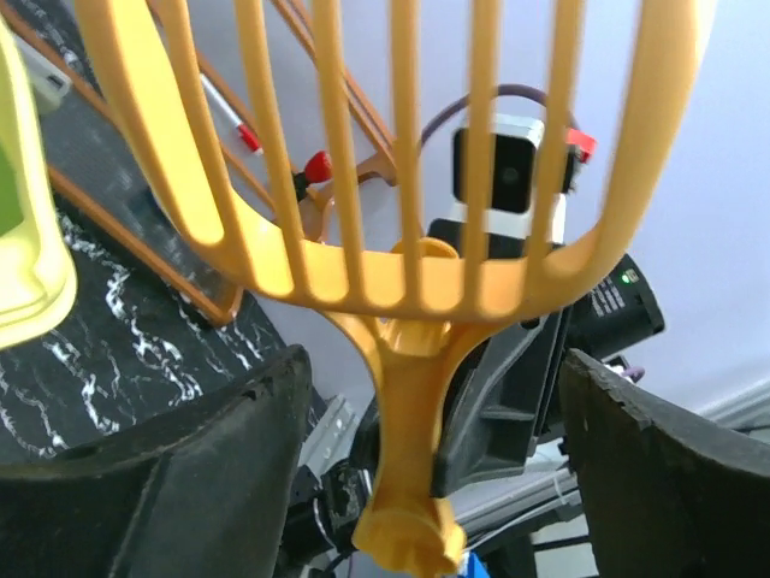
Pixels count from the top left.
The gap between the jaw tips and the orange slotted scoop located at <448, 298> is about 4 cm.
